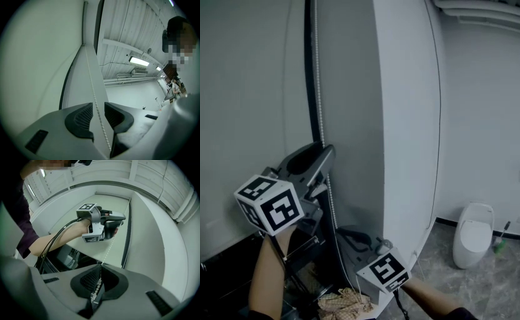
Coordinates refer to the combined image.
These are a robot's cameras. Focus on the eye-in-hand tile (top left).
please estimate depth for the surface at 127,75 Roughly 222.9 centimetres.
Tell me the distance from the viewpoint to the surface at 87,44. Estimated at 77.5 centimetres.
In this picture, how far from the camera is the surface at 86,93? Looks like 23.5 centimetres.
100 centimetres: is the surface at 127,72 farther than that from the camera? yes
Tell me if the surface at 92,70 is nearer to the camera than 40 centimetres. yes
